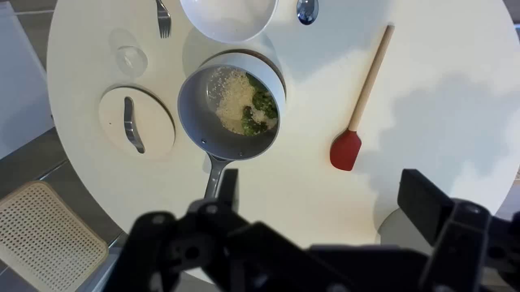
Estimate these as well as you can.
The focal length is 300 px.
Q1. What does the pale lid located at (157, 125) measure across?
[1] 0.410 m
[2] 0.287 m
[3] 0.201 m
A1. [3]

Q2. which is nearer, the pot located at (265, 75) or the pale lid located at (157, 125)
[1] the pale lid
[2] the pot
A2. [2]

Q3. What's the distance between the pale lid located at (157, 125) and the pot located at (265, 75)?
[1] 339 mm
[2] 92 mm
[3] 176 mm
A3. [1]

